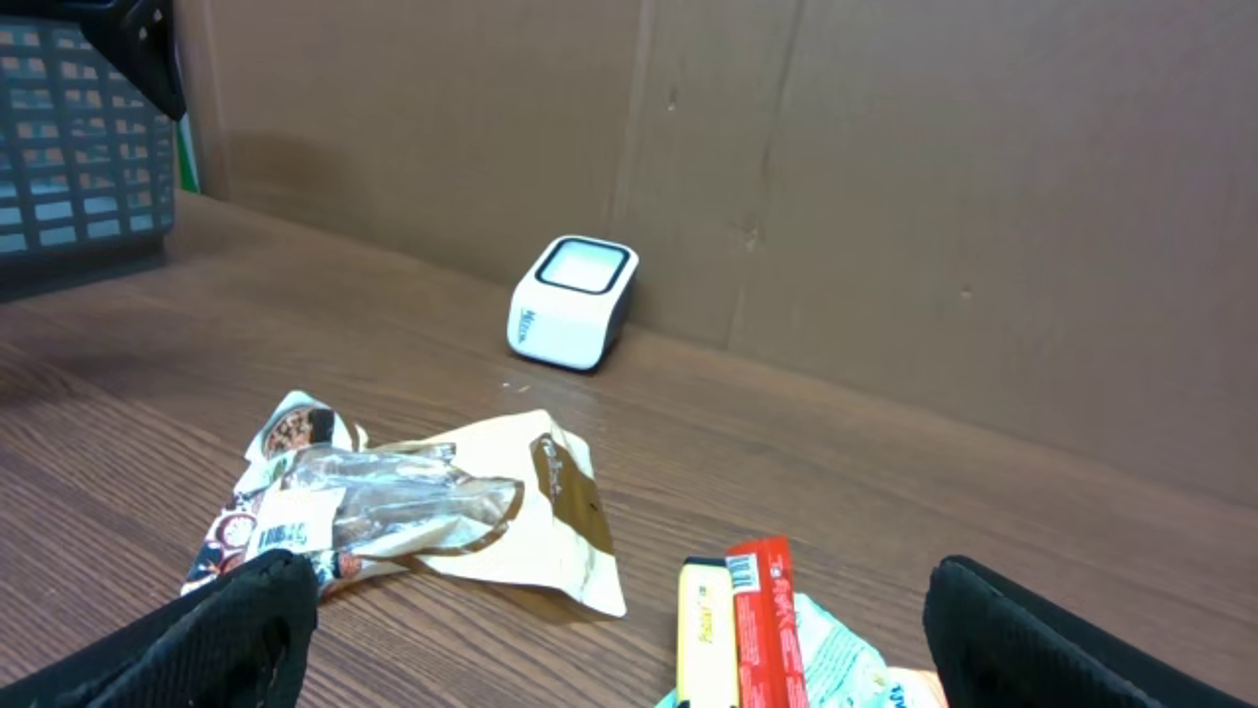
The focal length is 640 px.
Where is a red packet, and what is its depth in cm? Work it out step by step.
Position in the image: (757, 559)
Edges: (738, 627), (794, 621)
Size in pixels = sqrt((794 - 738)^2 + (627 - 621)^2) = 56 px
Actual size ≈ 2.6 cm
Depth = focal length * actual size / size in pixels = 640 * 2.6 / 56 = 29.7 cm
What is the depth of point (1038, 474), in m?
0.512
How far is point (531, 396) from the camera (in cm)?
51.8
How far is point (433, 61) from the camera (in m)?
0.700
